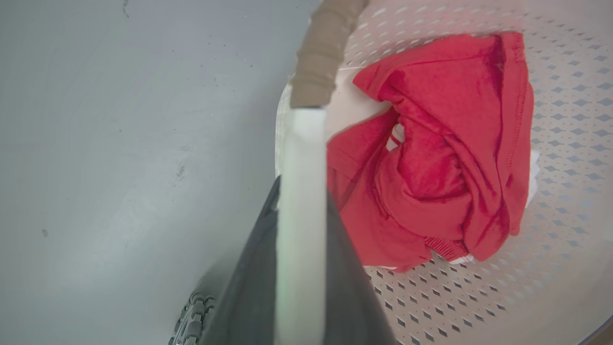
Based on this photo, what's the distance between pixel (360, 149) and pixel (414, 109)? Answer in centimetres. 5.9 cm
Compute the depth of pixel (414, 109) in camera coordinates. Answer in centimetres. 19.1 cm
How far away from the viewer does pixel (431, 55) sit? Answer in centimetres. 18.8 cm
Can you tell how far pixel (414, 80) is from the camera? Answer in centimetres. 18.8 cm
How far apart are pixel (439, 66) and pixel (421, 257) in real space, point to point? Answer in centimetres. 17.4 cm
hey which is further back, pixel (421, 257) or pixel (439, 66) Pixel (421, 257)
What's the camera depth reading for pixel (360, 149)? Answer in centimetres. 22.7 cm
